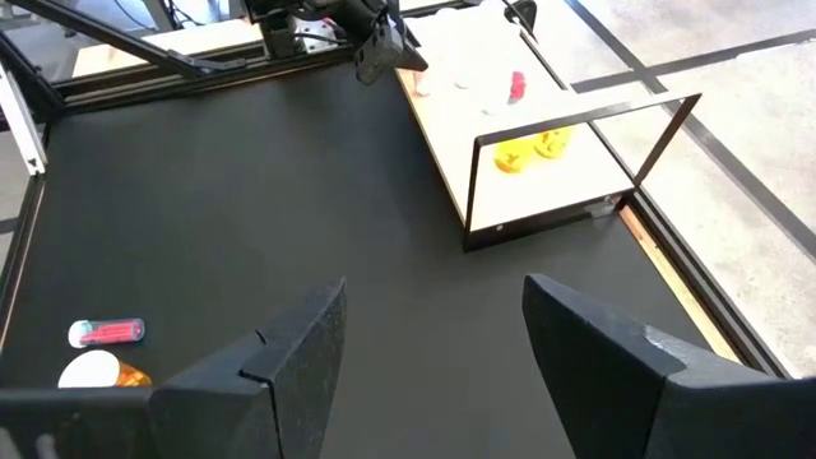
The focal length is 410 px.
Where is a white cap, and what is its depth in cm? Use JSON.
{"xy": [92, 370], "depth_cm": 35.7}
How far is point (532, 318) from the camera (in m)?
0.10
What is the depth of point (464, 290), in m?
0.46
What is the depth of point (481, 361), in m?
0.41
